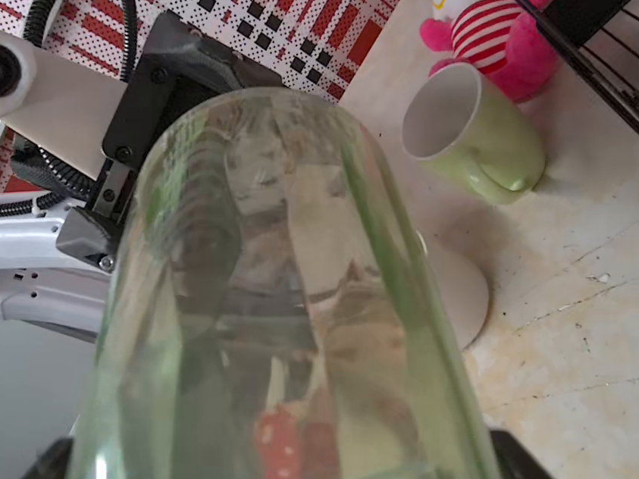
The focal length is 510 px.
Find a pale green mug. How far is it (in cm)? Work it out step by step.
Pixel: (471, 136)
Opposite edges: (419, 89), (526, 190)
Size in pixels = sqrt((526 - 419)**2 + (190 - 89)**2) = 147 px
Real size ~ 11.8 cm
Distance = focal length * real size / size in pixels = 510 * 11.8 / 147 = 40.9 cm
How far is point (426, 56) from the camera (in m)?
0.64
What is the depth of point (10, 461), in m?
1.01
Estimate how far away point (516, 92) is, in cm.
46.3
